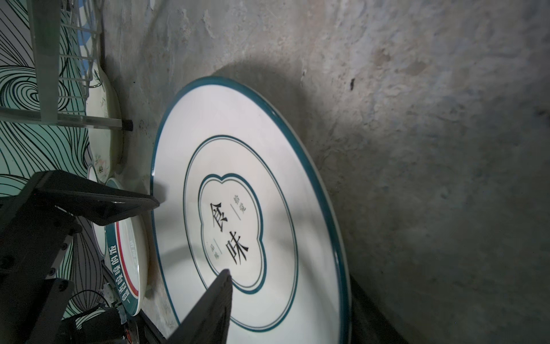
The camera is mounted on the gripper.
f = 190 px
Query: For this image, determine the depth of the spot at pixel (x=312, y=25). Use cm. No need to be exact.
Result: The depth is 9 centimetres.
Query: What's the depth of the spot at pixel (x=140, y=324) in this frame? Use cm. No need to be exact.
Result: It's about 33 centimetres away.
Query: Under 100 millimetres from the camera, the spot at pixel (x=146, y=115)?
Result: nope
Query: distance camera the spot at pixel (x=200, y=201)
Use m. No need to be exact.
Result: 0.17 metres.
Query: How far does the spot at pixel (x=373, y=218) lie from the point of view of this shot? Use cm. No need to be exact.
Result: 8 centimetres or so.
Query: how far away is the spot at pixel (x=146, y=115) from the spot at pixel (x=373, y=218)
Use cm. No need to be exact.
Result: It comes to 28 centimetres.
